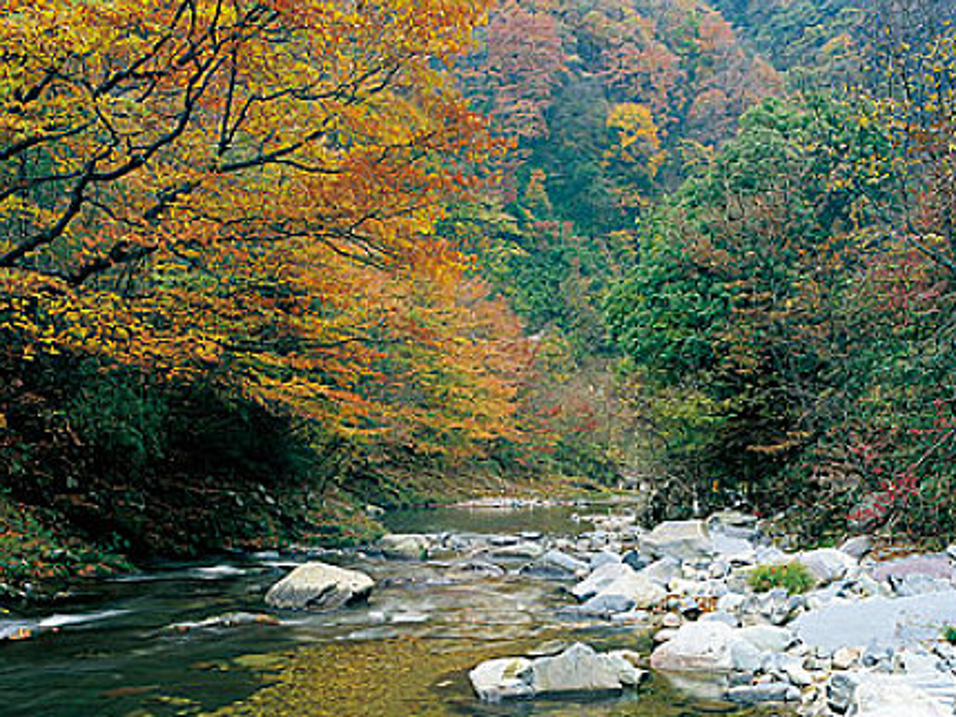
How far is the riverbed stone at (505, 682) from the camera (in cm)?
589.1
